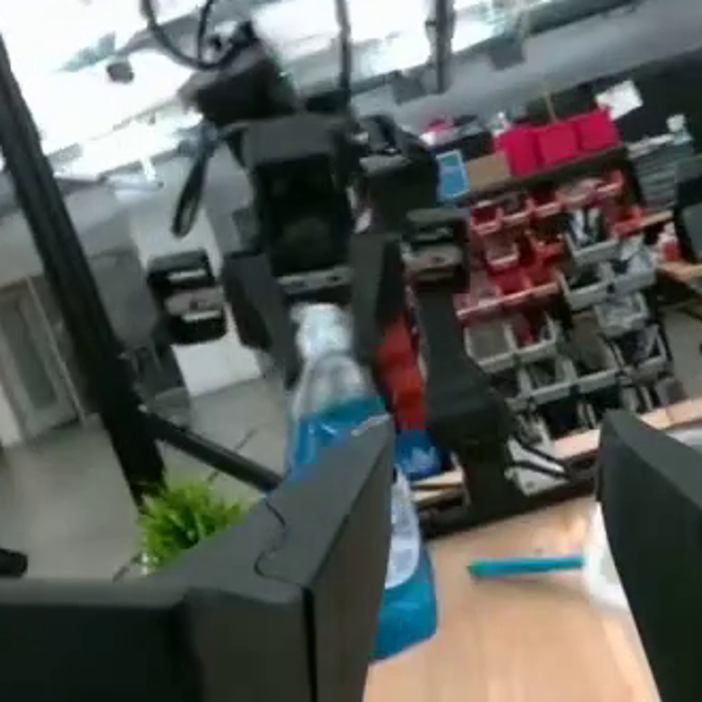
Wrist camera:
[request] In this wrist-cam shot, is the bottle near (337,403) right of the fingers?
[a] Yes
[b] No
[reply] b
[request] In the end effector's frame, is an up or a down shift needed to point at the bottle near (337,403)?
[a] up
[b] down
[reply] b
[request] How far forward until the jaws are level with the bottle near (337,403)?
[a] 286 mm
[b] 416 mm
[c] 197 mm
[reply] c
